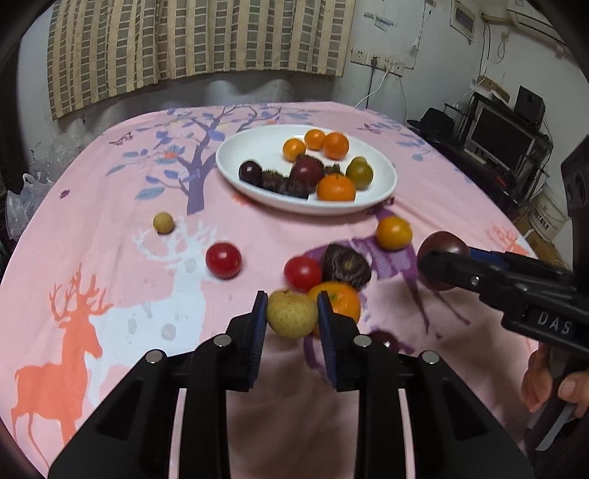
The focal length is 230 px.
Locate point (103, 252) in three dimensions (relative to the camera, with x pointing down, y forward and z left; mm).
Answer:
(10, 182, 202)

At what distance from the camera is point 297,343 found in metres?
0.155

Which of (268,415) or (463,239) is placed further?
(463,239)

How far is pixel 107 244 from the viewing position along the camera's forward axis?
19.0 centimetres

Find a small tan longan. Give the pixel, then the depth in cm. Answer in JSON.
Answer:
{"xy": [291, 314], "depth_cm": 10.4}

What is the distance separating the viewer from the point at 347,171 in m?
0.281

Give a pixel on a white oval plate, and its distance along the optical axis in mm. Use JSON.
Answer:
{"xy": [257, 147], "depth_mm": 346}

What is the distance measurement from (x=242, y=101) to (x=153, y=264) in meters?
0.975

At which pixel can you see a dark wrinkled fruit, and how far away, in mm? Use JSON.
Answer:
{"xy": [346, 263], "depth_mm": 185}

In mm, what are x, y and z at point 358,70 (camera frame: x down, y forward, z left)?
(-873, 867, -342)

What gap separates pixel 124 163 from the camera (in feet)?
1.012

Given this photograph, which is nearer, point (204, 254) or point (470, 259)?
point (470, 259)

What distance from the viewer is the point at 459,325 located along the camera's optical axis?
16.7 cm

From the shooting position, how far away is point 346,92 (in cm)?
95.4

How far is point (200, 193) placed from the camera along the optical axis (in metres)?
0.266

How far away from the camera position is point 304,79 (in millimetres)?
871

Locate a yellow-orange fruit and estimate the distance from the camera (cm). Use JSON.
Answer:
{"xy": [393, 233], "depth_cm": 21.5}

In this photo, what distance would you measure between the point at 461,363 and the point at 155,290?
28.4 centimetres

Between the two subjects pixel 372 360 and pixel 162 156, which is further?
pixel 162 156

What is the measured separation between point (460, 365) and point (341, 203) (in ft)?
0.647

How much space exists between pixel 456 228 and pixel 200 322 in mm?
341
